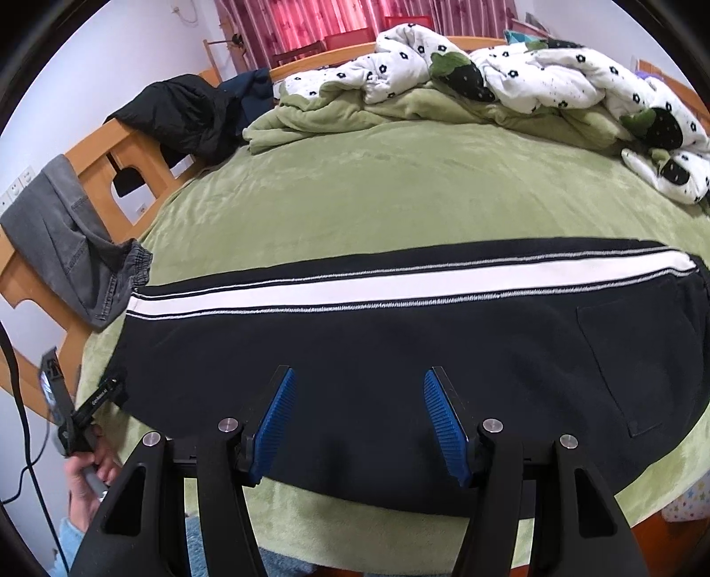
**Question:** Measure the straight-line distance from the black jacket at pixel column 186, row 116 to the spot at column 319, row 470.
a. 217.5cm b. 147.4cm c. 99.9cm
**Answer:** c

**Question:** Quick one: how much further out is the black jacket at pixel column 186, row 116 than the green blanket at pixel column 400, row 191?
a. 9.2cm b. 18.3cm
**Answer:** b

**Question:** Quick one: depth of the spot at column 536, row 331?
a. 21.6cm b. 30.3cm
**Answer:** a

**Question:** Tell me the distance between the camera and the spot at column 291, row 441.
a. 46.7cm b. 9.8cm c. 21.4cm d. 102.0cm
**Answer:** c

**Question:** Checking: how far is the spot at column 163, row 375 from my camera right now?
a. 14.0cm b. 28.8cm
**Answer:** b

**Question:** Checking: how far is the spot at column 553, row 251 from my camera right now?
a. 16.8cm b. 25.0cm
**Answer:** b

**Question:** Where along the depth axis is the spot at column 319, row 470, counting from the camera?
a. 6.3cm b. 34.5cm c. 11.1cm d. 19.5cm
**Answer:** d

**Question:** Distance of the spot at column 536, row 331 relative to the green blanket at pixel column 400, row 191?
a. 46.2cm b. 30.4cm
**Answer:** b

